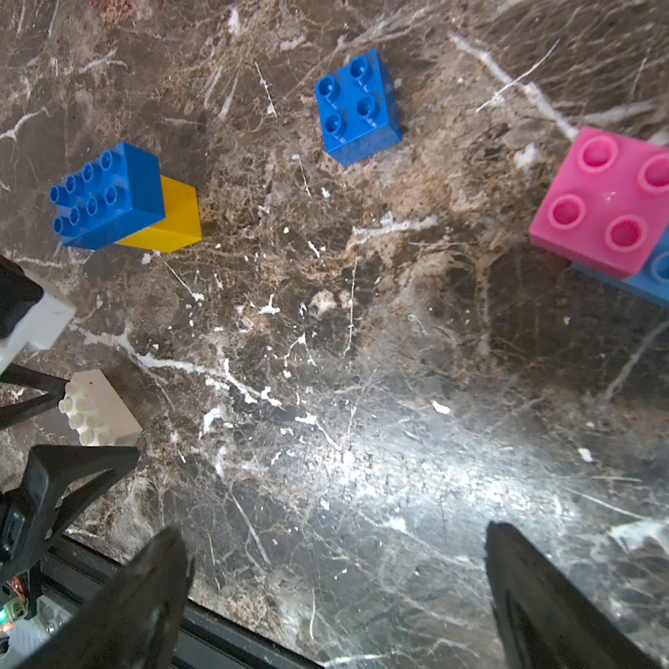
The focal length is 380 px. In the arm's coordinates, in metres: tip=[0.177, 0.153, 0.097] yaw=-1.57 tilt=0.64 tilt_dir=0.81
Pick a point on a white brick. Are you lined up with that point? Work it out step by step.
White brick: pixel (98, 409)
Spot straight below the gripper: (431, 443)
Error right in the image ≈ -0.234 m
Error up in the image ≈ -0.008 m (measured in the arm's xy plane; from this camera angle, the point appears above the landing spot)
Image right, in the arm's axes = (cos(yaw), sin(yaw)) = (cos(-1.57), sin(-1.57)) = (0.001, -1.000)
Image up, in the arm's axes = (-sin(yaw), cos(yaw)) = (1.000, 0.001)
Move = error right * image right + error up * image up = -0.234 * (0.001, -1.000) + (-0.008) * (1.000, 0.001) = (-0.008, 0.234) m
Target = tip + move = (0.177, 0.153) + (-0.008, 0.234) = (0.169, 0.387) m
Distance to move = sqrt((-0.008)^2 + 0.234^2) = 0.234 m
Lined up (within 0.02 m)? 0.234 >= 0.02, so no
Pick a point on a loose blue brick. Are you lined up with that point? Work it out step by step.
Loose blue brick: pixel (357, 107)
Spot straight below the gripper: (431, 443)
Error right in the image ≈ -0.027 m
Error up in the image ≈ 0.139 m
Image right, in the arm's axes = (cos(yaw), sin(yaw)) = (cos(-1.57), sin(-1.57)) = (0.001, -1.000)
Image up, in the arm's axes = (-sin(yaw), cos(yaw)) = (1.000, 0.001)
Move = error right * image right + error up * image up = -0.027 * (0.001, -1.000) + 0.139 * (1.000, 0.001) = (0.139, 0.027) m
Target = tip + move = (0.177, 0.153) + (0.139, 0.027) = (0.316, 0.180) m
Distance to move = sqrt(0.139^2 + 0.027^2) = 0.142 m
Lined up (within 0.02 m)? 0.142 >= 0.02, so no
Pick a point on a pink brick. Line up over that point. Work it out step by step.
Pink brick: pixel (614, 197)
Spot straight below the gripper: (431, 443)
Error right in the image ≈ 0.062 m
Error up in the image ≈ 0.088 m
Image right, in the arm's axes = (cos(yaw), sin(yaw)) = (cos(-1.57), sin(-1.57)) = (0.001, -1.000)
Image up, in the arm's axes = (-sin(yaw), cos(yaw)) = (1.000, 0.001)
Move = error right * image right + error up * image up = 0.062 * (0.001, -1.000) + 0.088 * (1.000, 0.001) = (0.088, -0.062) m
Target = tip + move = (0.177, 0.153) + (0.088, -0.062) = (0.265, 0.091) m
Distance to move = sqrt(0.088^2 + (-0.062)^2) = 0.108 m
Lined up before the move (within 0.02 m)? 0.108 >= 0.02, so no
